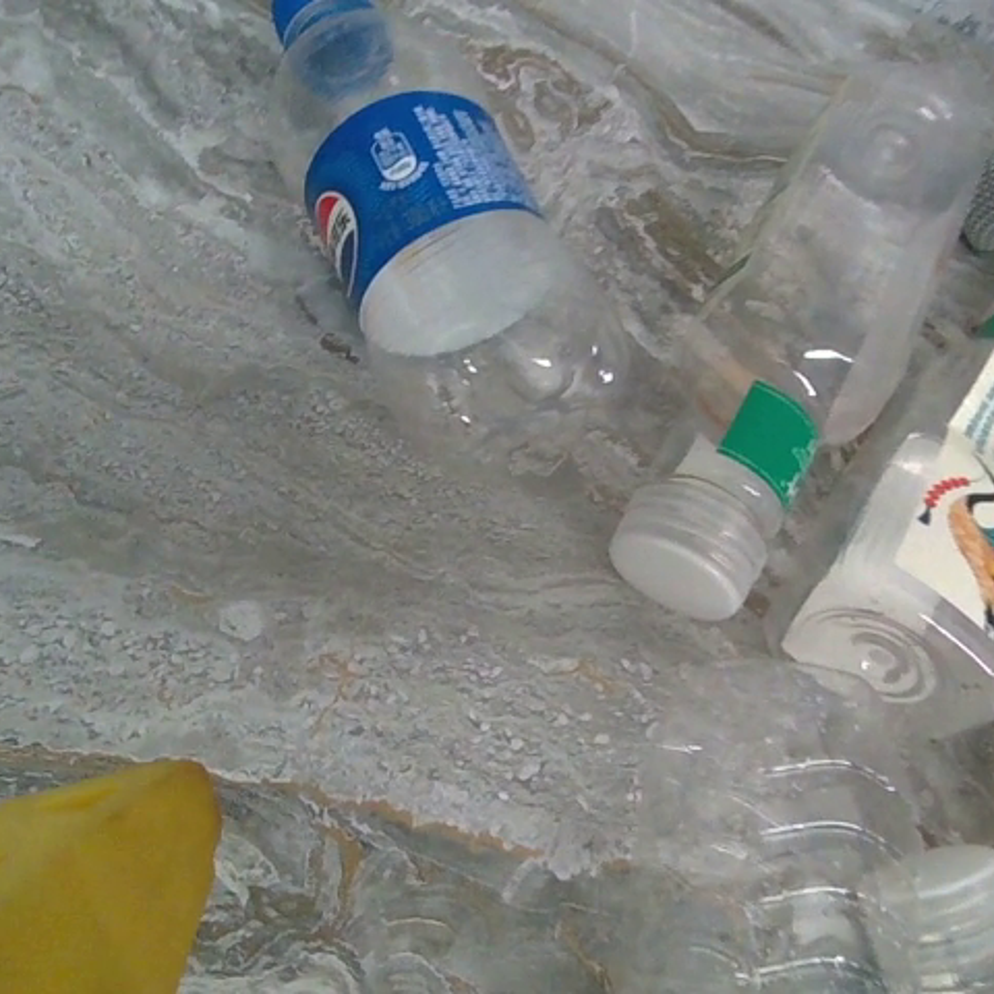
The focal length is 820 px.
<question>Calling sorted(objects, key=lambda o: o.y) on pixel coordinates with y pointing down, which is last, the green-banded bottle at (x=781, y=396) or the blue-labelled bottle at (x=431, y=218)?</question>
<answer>the green-banded bottle</answer>
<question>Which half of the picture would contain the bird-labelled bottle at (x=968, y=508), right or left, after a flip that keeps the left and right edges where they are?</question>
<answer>right</answer>
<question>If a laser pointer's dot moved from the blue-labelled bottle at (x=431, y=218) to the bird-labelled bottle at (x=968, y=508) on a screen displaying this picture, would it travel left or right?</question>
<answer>right</answer>
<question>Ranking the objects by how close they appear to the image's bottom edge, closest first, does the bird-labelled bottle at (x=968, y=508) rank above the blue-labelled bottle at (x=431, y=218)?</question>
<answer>yes</answer>
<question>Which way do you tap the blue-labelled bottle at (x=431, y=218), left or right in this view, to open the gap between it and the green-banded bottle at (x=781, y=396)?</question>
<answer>left</answer>
